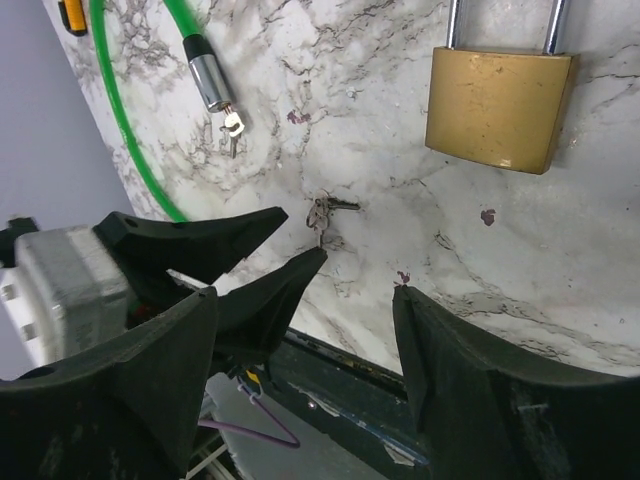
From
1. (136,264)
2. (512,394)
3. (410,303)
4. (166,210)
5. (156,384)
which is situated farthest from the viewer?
(166,210)

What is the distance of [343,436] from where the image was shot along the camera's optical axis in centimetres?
43.4

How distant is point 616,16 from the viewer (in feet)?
0.44

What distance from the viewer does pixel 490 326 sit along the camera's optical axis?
22.7cm

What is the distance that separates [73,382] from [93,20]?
1.702ft

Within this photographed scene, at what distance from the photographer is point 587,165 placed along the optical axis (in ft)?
0.52

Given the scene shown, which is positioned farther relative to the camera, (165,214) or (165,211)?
(165,214)

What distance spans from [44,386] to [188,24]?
320 millimetres

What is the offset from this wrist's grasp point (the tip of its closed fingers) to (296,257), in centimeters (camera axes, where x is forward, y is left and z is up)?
(10.7, 1.1, 1.0)

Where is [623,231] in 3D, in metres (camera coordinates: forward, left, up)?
(0.158, -0.122, 0.005)

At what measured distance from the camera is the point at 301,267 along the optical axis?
0.824ft

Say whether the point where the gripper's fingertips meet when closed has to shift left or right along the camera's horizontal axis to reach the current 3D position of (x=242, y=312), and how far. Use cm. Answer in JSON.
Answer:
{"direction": "left", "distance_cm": 3.7}

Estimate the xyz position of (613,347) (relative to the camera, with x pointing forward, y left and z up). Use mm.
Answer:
(180, -135, -49)

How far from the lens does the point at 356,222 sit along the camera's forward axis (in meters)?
0.27

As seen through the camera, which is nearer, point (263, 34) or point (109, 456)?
point (109, 456)

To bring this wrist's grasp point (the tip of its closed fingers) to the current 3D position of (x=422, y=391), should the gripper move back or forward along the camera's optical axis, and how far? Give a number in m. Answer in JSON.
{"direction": "back", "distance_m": 0.039}

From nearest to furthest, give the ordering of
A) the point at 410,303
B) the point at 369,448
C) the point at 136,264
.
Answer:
the point at 410,303 → the point at 136,264 → the point at 369,448

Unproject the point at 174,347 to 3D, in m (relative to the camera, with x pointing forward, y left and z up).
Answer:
(0.102, 0.039, -0.027)

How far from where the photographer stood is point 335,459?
18.91 inches

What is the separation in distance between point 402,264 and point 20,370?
714 millimetres

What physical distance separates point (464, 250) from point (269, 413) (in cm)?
47.8

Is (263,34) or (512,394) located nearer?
(512,394)

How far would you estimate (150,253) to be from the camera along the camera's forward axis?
0.736 feet

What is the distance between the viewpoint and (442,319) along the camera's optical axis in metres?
0.10

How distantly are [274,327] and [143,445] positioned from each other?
180mm

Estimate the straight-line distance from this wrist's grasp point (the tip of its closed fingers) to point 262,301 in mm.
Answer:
80

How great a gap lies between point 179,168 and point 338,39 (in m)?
0.30
